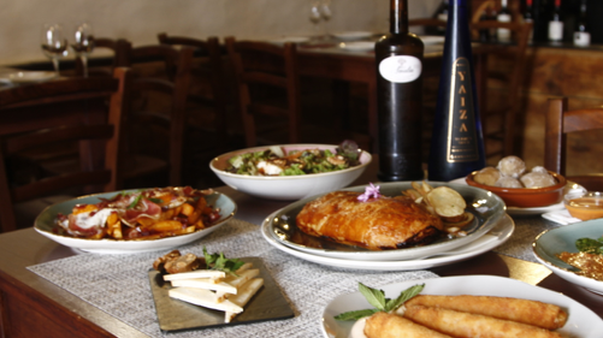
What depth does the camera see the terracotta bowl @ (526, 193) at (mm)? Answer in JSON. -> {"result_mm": 1231}
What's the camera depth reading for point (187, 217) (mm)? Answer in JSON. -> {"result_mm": 1196}
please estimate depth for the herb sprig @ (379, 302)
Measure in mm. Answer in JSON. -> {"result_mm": 900}
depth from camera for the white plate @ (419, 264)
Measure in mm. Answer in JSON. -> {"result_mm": 1051}
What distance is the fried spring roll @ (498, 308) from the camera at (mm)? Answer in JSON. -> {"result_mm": 882}
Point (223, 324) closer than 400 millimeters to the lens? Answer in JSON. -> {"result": false}
